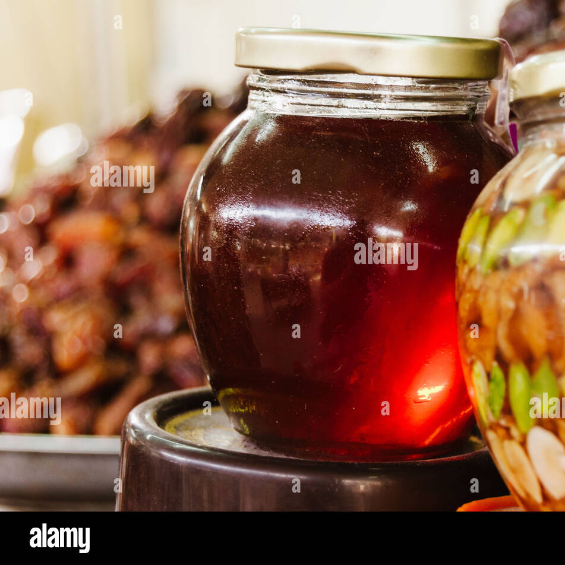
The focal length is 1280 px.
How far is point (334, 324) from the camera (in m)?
0.350
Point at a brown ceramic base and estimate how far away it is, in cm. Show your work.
Position in the image: (275, 480)
Endpoints: (123, 452), (507, 492)
Apparent size = √((507 − 123)² + (492 − 452)²) = 386 px
True size ≈ 11.0 cm
Depth = focal length × true size ÷ apparent size = 1280 × 11.0 ÷ 386 = 36.5 cm
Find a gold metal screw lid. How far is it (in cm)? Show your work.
Position in the image: (368, 53)
Endpoints: (238, 46), (497, 60)
Apparent size = √((497 − 238)² + (60 − 46)²) = 259 px
True size ≈ 7.2 cm
Depth = focal length × true size ÷ apparent size = 1280 × 7.2 ÷ 259 = 35.6 cm
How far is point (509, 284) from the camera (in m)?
0.306
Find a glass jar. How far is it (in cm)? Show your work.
Position in the image: (339, 242)
Endpoints: (314, 455), (367, 35)
Apparent size = √((367 − 314)² + (455 − 35)²) = 423 px
True size ≈ 11.9 cm
Depth = focal length × true size ÷ apparent size = 1280 × 11.9 ÷ 423 = 36.0 cm
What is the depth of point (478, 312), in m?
0.316
